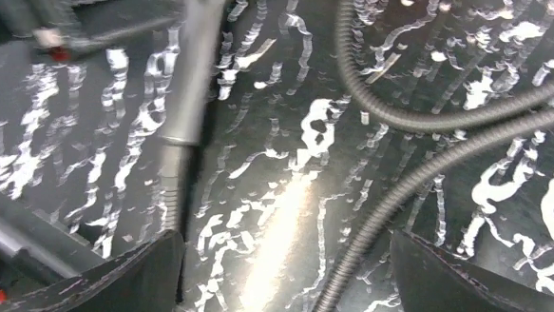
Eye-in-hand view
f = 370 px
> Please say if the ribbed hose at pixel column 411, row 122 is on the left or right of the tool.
Right for the ribbed hose at pixel column 411, row 122.
